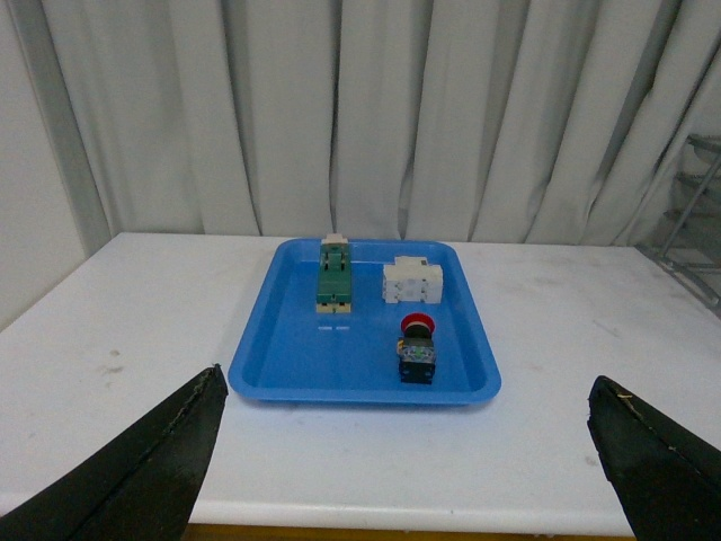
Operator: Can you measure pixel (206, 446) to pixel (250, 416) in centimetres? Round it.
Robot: 37 centimeters.
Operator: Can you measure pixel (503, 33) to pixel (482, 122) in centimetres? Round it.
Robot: 11 centimeters.
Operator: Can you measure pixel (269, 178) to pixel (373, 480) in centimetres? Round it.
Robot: 47 centimeters.
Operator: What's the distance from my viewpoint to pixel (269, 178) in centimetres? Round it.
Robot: 69 centimeters.
